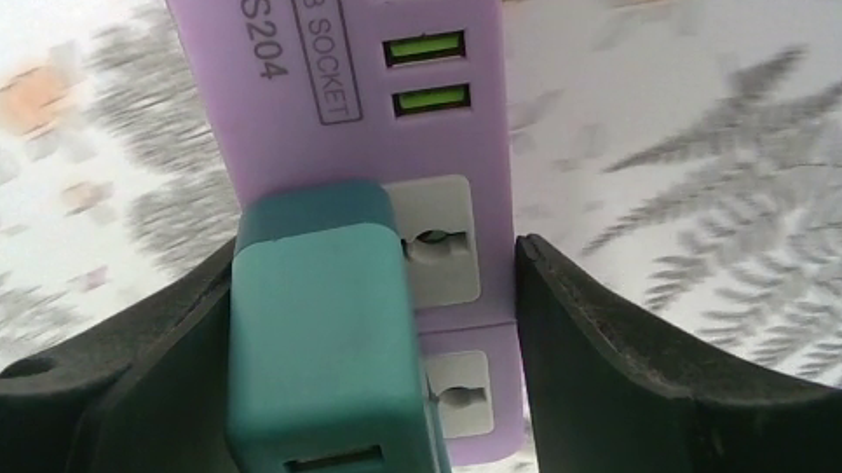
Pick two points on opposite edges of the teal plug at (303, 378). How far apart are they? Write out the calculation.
Real size ≈ 2.6 cm
Edges: (229, 392), (418, 358)
Size in pixels = √((418 - 229)² + (392 - 358)²) = 192 px
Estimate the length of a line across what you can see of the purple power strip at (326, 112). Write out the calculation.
Real size ≈ 4.8 cm
Edges: (209, 120), (505, 102)
Size in pixels = √((505 - 209)² + (120 - 102)²) = 297 px
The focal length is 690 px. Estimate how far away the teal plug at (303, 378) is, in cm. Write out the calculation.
Depth = focal length × real size / size in pixels = 690 × 2.6 / 192 = 9.3 cm
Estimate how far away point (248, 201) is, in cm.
12.1
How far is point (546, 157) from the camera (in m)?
0.162
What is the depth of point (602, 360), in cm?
8.1
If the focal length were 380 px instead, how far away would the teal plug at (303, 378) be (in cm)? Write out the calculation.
Depth = focal length × real size / size in pixels = 380 × 2.6 / 192 = 5.1 cm
